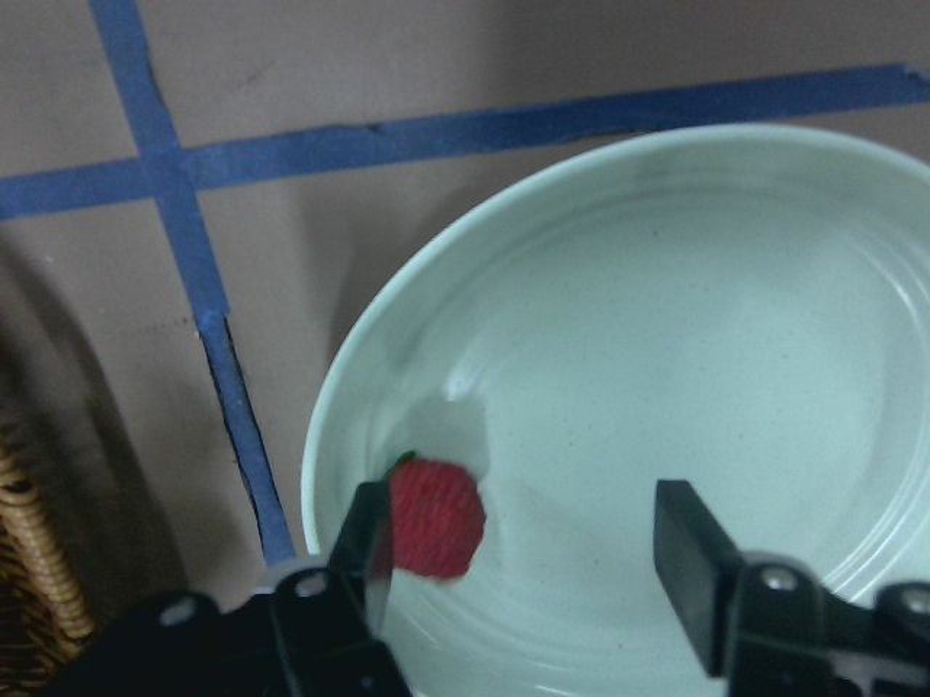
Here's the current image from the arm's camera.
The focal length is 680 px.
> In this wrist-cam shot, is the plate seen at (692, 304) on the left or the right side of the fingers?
right
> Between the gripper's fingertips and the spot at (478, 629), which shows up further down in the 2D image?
the spot at (478, 629)
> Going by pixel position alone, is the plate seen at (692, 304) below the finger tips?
no
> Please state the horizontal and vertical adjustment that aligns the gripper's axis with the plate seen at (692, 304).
4.3 cm to the right and 4.5 cm up
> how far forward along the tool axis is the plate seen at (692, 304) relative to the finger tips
2.6 cm
